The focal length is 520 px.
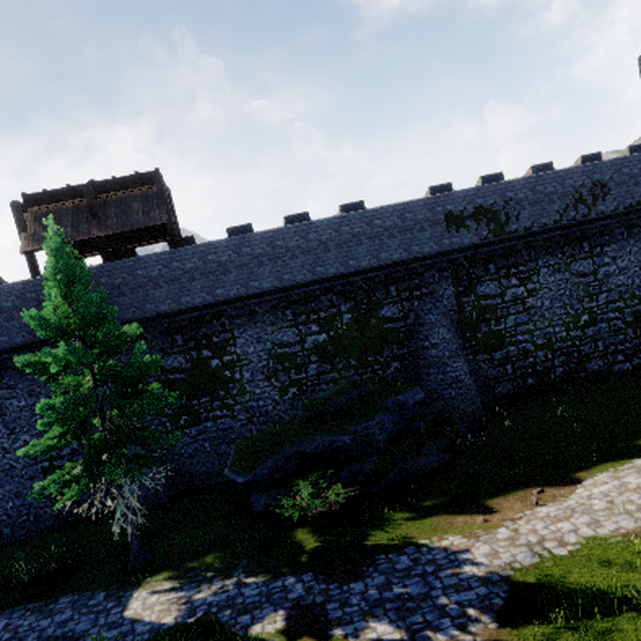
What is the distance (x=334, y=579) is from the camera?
41.1 ft

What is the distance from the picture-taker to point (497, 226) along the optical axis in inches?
972

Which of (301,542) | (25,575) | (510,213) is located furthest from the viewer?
(510,213)

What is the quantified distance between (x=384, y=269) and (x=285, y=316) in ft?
16.4

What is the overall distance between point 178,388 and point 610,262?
21819 millimetres

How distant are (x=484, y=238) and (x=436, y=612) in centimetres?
1794

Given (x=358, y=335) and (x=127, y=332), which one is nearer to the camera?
(x=127, y=332)

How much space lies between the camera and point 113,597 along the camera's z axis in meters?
14.1

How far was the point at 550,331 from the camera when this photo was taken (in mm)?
25850

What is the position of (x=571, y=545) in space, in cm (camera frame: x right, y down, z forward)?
(606, 545, 1217)

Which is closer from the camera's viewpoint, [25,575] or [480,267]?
[25,575]

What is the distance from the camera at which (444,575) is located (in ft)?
38.9

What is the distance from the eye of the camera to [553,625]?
31.8 feet

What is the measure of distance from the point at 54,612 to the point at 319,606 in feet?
26.3

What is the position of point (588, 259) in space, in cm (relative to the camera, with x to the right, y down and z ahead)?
(1316, -292, 2605)

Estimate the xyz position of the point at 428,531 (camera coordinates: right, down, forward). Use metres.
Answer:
(3.08, 6.02, 14.39)

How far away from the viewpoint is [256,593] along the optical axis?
12664mm

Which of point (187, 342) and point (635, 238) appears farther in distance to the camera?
point (635, 238)

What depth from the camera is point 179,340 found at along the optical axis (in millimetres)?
23007

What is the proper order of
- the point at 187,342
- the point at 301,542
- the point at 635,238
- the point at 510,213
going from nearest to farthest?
the point at 301,542 < the point at 187,342 < the point at 510,213 < the point at 635,238

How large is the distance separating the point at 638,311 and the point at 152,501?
25.2m

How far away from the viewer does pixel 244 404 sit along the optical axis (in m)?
23.5

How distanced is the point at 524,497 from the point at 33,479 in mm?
19948
